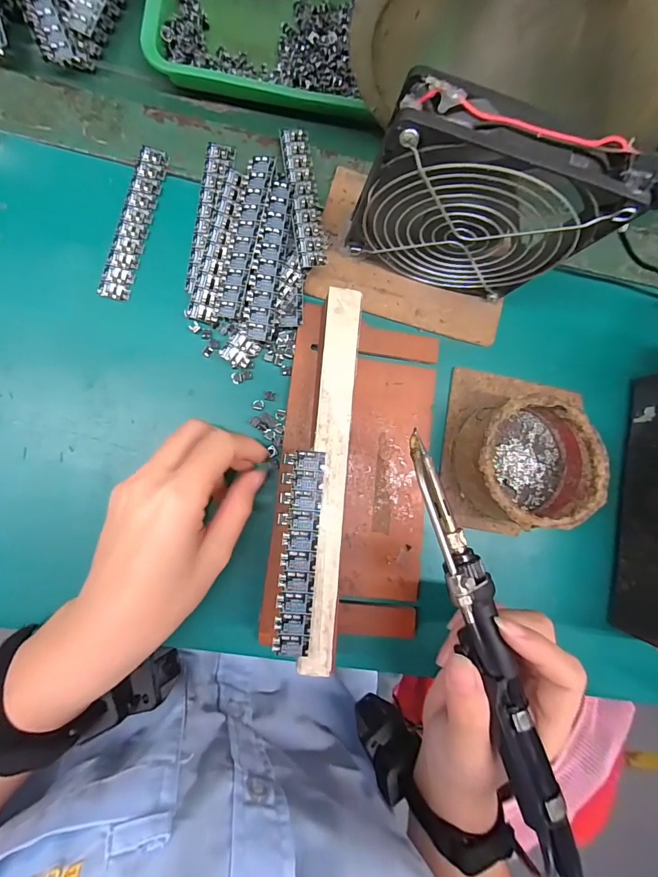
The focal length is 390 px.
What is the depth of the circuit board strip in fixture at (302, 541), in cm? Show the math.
Endpoints: (305, 451), (286, 656)
Real size: about 11.4 cm
Size in pixels = sqrt((305 - 286)^2 + (656 - 451)^2) = 206 px
Distance from the camera = focal length * real size / size in pixels = 390 * 11.4 / 206 = 21.6 cm
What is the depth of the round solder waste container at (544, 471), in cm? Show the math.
Endpoints: (478, 464), (608, 464)
Real size: about 8.6 cm
Size in pixels = 608 - 478 = 130 px
Distance from the camera = focal length * real size / size in pixels = 390 * 8.6 / 130 = 25.8 cm
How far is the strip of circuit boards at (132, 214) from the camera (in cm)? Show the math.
Endpoints: (157, 150), (111, 299)
Real size: about 10.5 cm
Size in pixels = sqrt((157 - 111)^2 + (299 - 150)^2) = 156 px
Distance from the camera = focal length * real size / size in pixels = 390 * 10.5 / 156 = 26.2 cm
